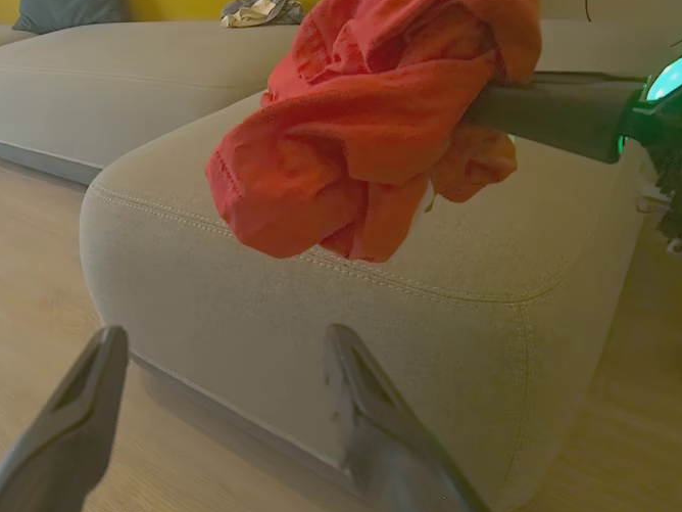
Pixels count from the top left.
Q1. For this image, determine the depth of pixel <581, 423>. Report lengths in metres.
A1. I'd say 0.729m.

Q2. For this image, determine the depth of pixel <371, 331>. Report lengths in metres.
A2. I'd say 0.409m.

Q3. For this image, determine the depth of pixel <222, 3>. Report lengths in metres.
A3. I'd say 1.436m.

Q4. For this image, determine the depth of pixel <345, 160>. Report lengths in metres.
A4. I'd say 0.211m.

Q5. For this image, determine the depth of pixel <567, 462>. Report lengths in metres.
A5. I'd say 0.675m.

